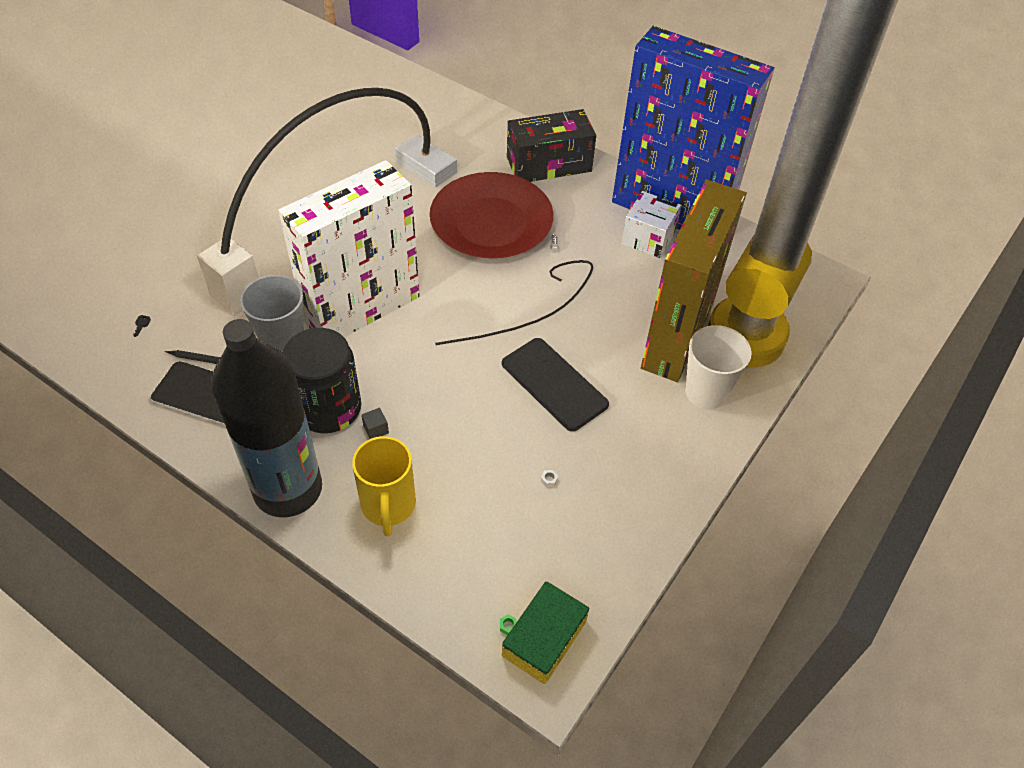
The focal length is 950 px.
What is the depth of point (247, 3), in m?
1.844
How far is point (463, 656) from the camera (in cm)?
108.2
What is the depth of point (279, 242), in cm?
146.4
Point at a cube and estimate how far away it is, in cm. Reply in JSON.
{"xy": [375, 423], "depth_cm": 123.7}
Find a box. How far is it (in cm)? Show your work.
Location: (651, 224)
Edge pixels: (641, 250), (660, 198)
Size in the image = sqrt((660 - 641)^2 + (250 - 198)^2) = 55 px
Real size ≈ 8.3 cm
Depth = focal length * real size / size in the image = 950 * 8.3 / 55 = 143.4 cm
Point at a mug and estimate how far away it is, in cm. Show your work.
Location: (384, 469)
Edge pixels: (377, 437), (394, 524)
Size in the image = sqrt((394 - 377)^2 + (524 - 437)^2) = 89 px
Real size ≈ 11.1 cm
Depth = focal length * real size / size in the image = 950 * 11.1 / 89 = 118.5 cm
